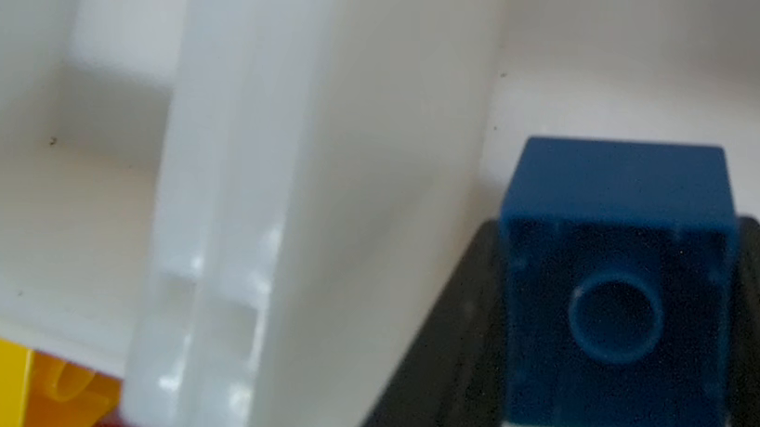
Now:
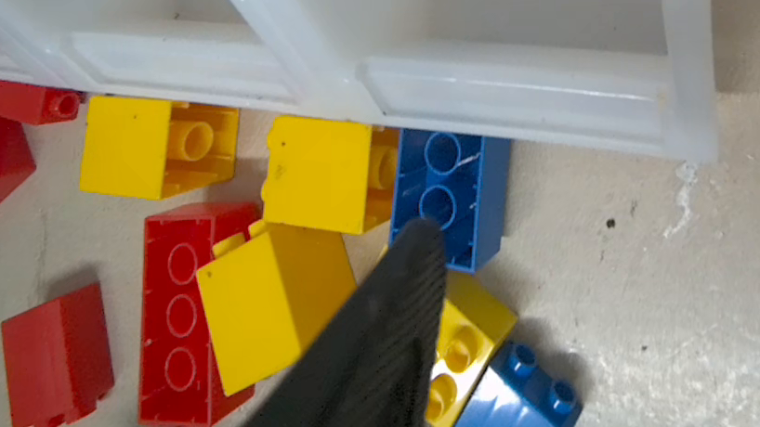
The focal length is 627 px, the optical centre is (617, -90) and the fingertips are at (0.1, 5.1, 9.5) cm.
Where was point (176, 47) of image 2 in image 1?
[40, 308]
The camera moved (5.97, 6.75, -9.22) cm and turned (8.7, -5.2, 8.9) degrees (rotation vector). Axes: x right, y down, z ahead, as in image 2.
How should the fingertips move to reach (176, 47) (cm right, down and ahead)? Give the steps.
In image 1: (40, 308)
Lens distortion: small
Corrected for the turn = (40, 308) rotated by (-8.7, 5.2, -8.9) degrees = (151, 507)
Parallax in y = 507 - 47 = 460 px
Pixels from centre = 507 - (-90) = 597 px
Depth = (focal length × move down - pixels from centre × move ahead) / parallax = (627 × 6.75 - 597 × (-9.22)) / 460 = (4232.25 - (-5504.34)) / 460 = 9736.59 / 460 = 21.2 cm
Right of the camera ≈ -15.0 cm
Down from the camera ≈ 4.3 cm
From the fingertips = (right, down, depth) - fingertips = (-15.0, 4.3, 21.2) - (0.1, 5.1, 9.5) = (-15.1, -0.8, 11.7) cm
Would closing now pinch that exact spot? no
